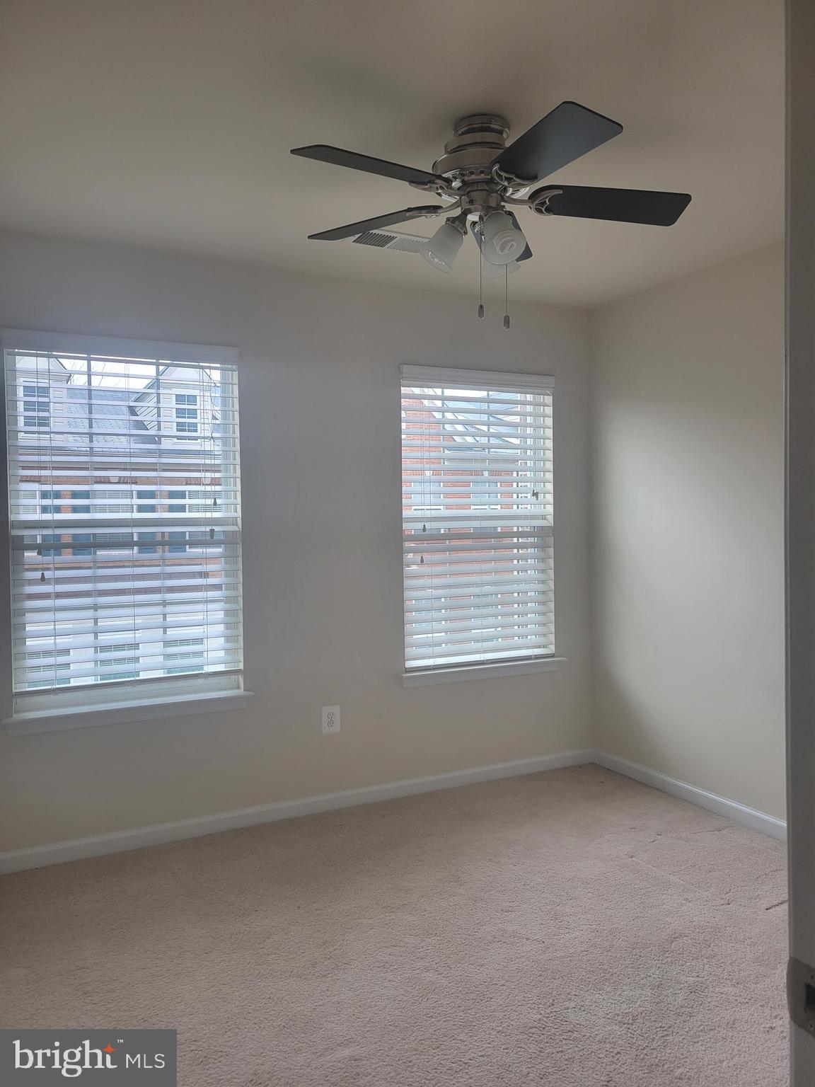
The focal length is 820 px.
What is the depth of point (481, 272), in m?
2.204
